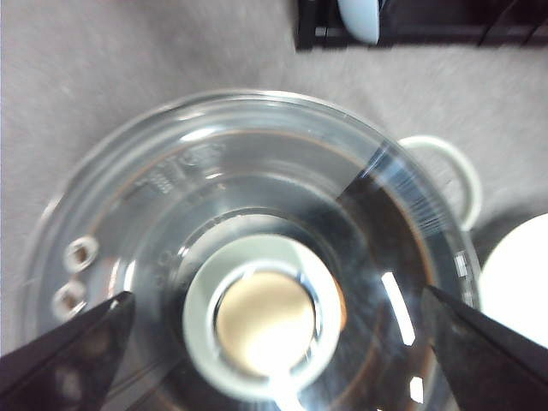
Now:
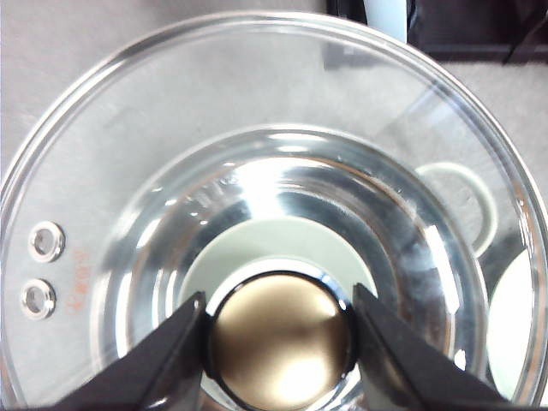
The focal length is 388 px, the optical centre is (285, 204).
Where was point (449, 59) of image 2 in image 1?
[424, 41]
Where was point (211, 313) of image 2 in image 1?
moved
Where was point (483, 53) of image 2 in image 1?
[457, 34]
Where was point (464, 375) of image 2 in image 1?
on the gripper
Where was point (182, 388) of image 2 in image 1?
on the gripper
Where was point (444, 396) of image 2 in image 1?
on the gripper
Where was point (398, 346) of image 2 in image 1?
on the gripper
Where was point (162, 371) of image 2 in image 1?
on the gripper
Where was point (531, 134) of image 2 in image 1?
[507, 116]
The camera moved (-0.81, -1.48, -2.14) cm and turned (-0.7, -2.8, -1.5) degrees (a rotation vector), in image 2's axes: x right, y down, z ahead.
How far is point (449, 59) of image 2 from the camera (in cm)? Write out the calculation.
Match in image 1: (424, 41)
Lens distortion: small
Without the rotation = (424, 41) rotated by (0.7, 2.8, 1.5) degrees = (451, 36)
Disparity in y = 36 - 59 = -23 px
Pixels from centre = 36 - 204 = -168 px
Depth = (focal length × move down - pixels from centre × move ahead) / disparity = (388 × (-1.48) - (-168) × (-2.14)) / (-23) = (-574.24 - 359.52) / (-23) = -933.76 / (-23) = 40.6 cm
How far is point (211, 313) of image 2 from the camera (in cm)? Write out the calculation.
Match in image 1: it moved, so can't triangulate
Depth ≈ 10.9 cm
